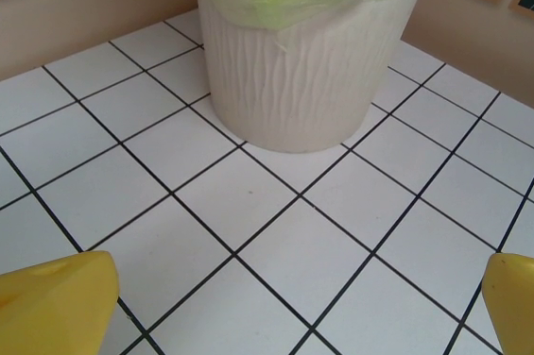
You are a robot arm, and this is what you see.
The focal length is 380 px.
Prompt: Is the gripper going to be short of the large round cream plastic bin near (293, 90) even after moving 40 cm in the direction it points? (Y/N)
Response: N

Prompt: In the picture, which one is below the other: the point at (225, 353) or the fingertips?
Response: the point at (225, 353)

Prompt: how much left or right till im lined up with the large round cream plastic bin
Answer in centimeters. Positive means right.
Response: -0.5

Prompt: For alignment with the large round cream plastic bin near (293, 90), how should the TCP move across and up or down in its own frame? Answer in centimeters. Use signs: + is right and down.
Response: [-0.5, 5.5]

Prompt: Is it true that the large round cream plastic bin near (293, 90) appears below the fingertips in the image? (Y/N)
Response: N

